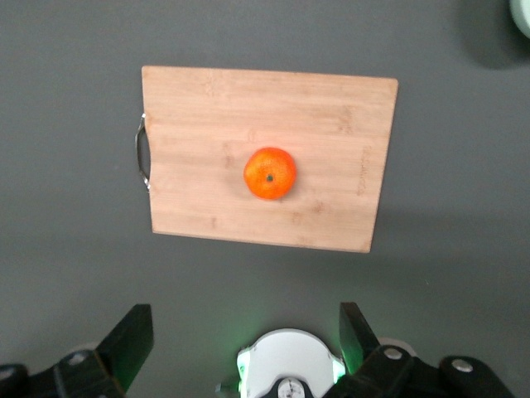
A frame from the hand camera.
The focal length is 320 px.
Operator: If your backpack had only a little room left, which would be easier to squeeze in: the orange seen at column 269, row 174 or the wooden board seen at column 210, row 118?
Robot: the orange
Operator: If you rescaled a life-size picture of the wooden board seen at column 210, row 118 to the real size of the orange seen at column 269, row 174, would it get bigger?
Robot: no
